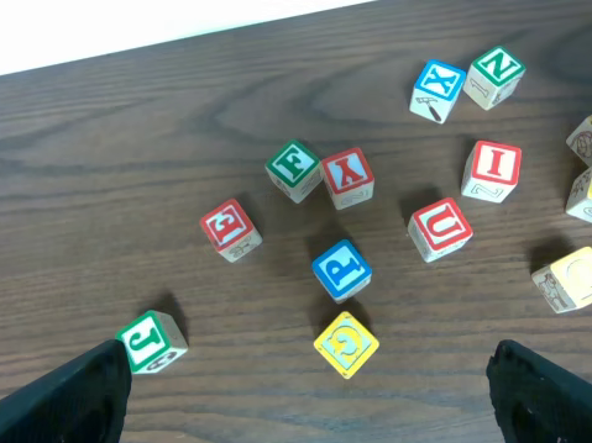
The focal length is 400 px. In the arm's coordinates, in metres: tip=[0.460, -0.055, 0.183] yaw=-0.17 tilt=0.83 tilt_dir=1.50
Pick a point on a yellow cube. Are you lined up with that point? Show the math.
Yellow cube: at (345, 343)
Spot straight below the gripper: (330, 372)
Offset right in the picture ≈ 0.010 m
Offset up in the picture ≈ 0.017 m
Picture right, in the arm's axes = (cos(yaw), sin(yaw)) = (cos(-0.17), sin(-0.17)) = (0.986, -0.169)
Picture up, in the arm's axes = (-sin(yaw), cos(yaw)) = (0.169, 0.986)
Move = offset right × picture right + offset up × picture up = 0.010 × (0.986, -0.169) + 0.017 × (0.169, 0.986) = (0.013, 0.015) m
Goal = tip + move = (0.460, -0.055) + (0.013, 0.015) = (0.473, -0.040) m
Distance to move = √(0.013² + 0.015²) = 0.01985 m
Lined up (within 0.02 m)? 0.01985 < 0.02, so yes
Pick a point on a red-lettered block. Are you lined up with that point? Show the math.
Red-lettered block: at (226, 226)
Spot straight below the gripper: (330, 372)
Offset right in the picture ≈ -0.070 m
Offset up in the picture ≈ 0.095 m
Picture right, in the arm's axes = (cos(yaw), sin(yaw)) = (cos(-0.17), sin(-0.17)) = (0.986, -0.169)
Picture up, in the arm's axes = (-sin(yaw), cos(yaw)) = (0.169, 0.986)
Move = offset right × picture right + offset up × picture up = -0.070 × (0.986, -0.169) + 0.095 × (0.169, 0.986) = (-0.053, 0.106) m
Goal = tip + move = (0.460, -0.055) + (-0.053, 0.106) = (0.407, 0.051) m
Distance to move = √((-0.053)² + 0.106²) = 0.119 m
Lined up (within 0.02 m)? 0.119 ≥ 0.02, so no
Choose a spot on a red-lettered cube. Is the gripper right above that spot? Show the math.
Red-lettered cube: at (347, 172)
Spot straight below the gripper: (330, 372)
Offset right in the picture ≈ 0.015 m
Offset up in the picture ≈ 0.133 m
Picture right, in the arm's axes = (cos(yaw), sin(yaw)) = (cos(-0.17), sin(-0.17)) = (0.986, -0.169)
Picture up, in the arm's axes = (-sin(yaw), cos(yaw)) = (0.169, 0.986)
Move = offset right × picture right + offset up × picture up = 0.015 × (0.986, -0.169) + 0.133 × (0.169, 0.986) = (0.037, 0.129) m
Goal = tip + move = (0.460, -0.055) + (0.037, 0.129) = (0.497, 0.074) m
Distance to move = √(0.037² + 0.129²) = 0.134 m
Lined up (within 0.02 m)? 0.134 ≥ 0.02, so no
